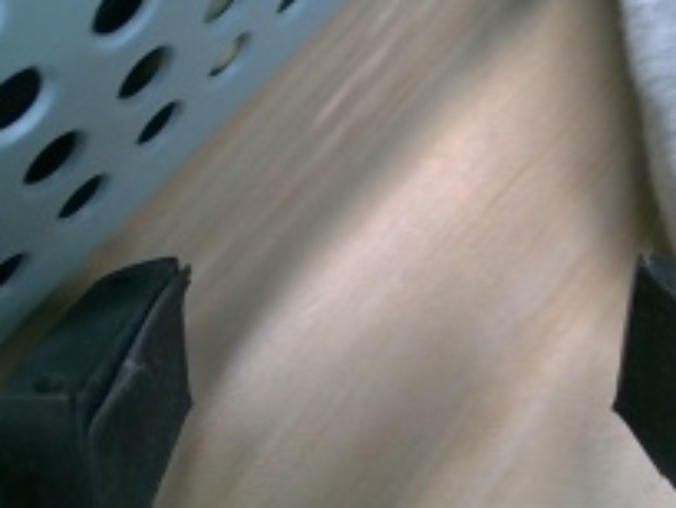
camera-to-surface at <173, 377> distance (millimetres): 89
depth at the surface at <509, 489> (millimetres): 117
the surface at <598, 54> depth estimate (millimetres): 139
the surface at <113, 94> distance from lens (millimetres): 88
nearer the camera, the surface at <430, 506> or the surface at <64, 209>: surface at <64, 209>
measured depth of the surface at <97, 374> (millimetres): 69
